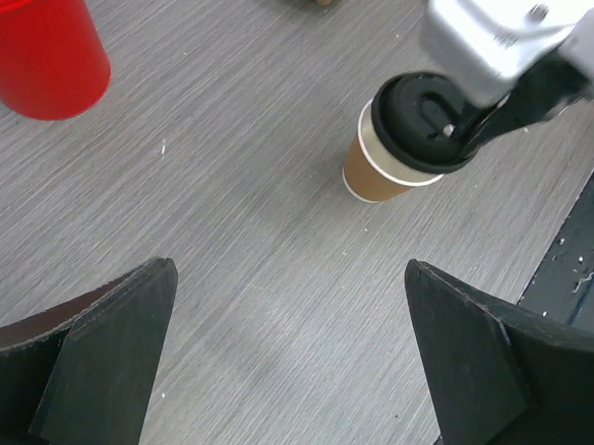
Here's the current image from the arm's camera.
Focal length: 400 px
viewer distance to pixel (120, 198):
36.6 centimeters
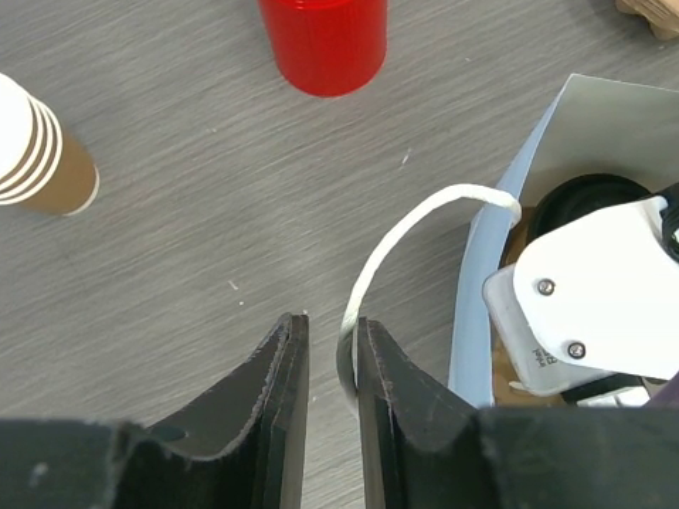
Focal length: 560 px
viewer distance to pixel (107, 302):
49.0 centimeters
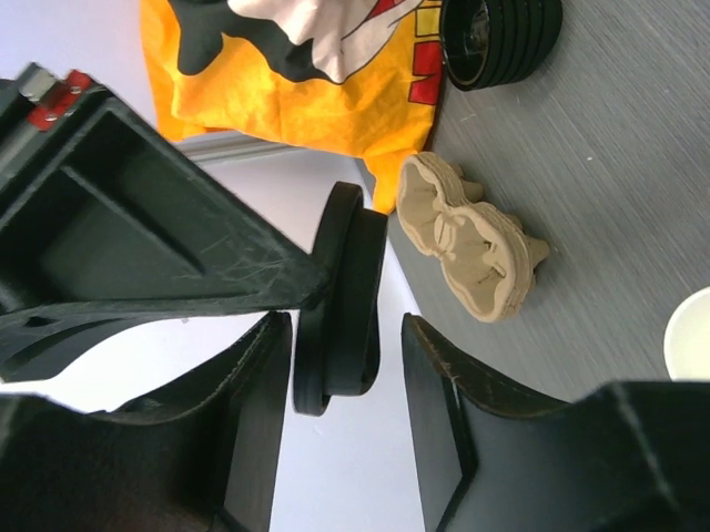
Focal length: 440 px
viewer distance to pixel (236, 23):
42.8 centimeters
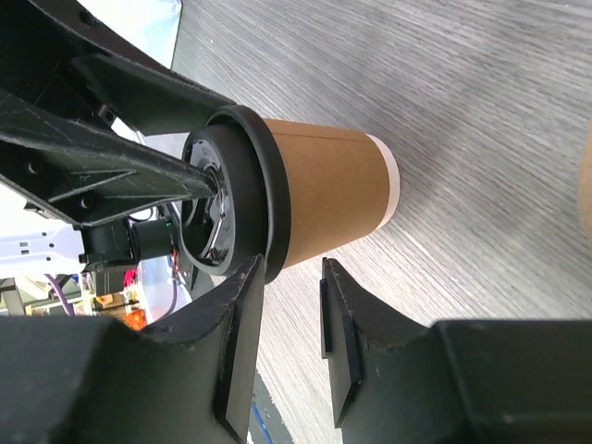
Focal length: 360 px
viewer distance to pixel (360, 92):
21.9 centimeters
